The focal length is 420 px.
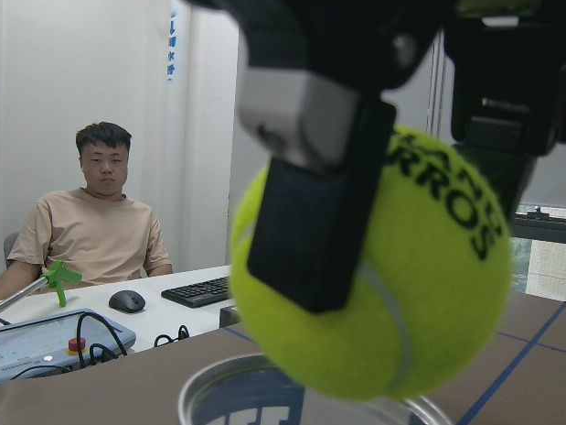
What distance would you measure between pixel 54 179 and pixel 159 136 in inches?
24.99

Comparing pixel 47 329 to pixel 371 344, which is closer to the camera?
pixel 371 344

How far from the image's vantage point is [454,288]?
0.08m

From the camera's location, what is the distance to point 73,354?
74.1cm

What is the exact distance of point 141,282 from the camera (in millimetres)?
1333

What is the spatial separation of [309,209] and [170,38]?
2619mm

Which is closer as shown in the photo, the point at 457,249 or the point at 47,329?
the point at 457,249

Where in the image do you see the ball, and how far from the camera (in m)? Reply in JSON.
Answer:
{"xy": [418, 295], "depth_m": 0.075}

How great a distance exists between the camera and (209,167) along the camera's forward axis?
2.44m

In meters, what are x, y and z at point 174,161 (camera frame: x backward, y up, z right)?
(-2.497, 0.299, -0.641)

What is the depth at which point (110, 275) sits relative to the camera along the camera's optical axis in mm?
1512

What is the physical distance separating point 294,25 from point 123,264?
1638 millimetres

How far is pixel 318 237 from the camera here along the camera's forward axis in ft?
0.23

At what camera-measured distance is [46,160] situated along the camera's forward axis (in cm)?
223.3

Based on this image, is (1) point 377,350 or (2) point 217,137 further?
(2) point 217,137

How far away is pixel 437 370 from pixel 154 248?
69.33 inches

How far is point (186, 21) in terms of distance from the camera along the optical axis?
239.2 centimetres

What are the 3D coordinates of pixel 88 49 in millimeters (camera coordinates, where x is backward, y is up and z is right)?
(-2322, 897, -1069)
